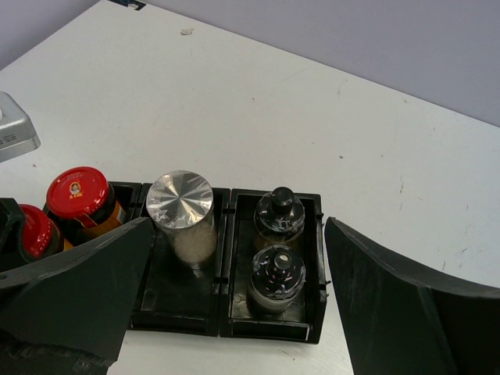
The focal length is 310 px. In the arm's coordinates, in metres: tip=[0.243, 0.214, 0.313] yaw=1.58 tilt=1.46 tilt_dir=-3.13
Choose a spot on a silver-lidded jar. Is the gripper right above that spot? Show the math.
Silver-lidded jar: at (180, 201)
Where the gripper would land: (245, 320)
Error right in the image ≈ -0.065 m
Error up in the image ≈ 0.094 m
Image right, in the arm's axes = (cos(yaw), sin(yaw)) = (cos(1.58), sin(1.58)) = (-0.009, 1.000)
Image up, in the arm's axes = (-sin(yaw), cos(yaw)) = (-1.000, -0.009)
Move = error right * image right + error up * image up = -0.065 * (-0.009, 1.000) + 0.094 * (-1.000, -0.009) = (-0.093, -0.066) m
Target = tip + move = (0.243, 0.214) + (-0.093, -0.066) = (0.150, 0.148) m
Distance to move = sqrt((-0.093)^2 + (-0.066)^2) = 0.114 m
Lined up (within 0.02 m)? 0.114 >= 0.02, so no
